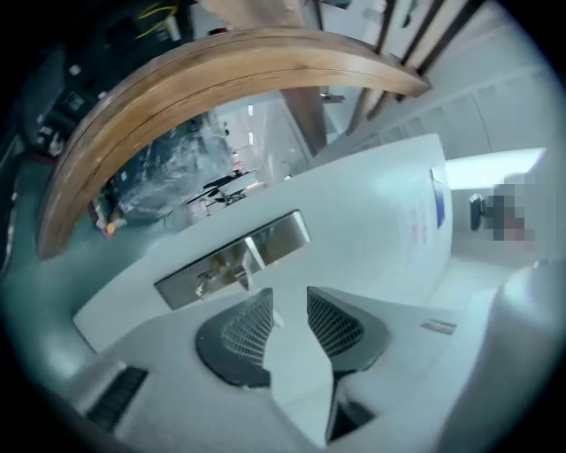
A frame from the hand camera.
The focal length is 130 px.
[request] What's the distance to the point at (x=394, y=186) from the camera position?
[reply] 0.266 m
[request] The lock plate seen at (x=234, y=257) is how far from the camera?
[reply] 0.206 m
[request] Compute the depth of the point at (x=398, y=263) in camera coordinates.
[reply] 0.314 m
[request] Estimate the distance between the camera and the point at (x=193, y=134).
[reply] 0.592 m
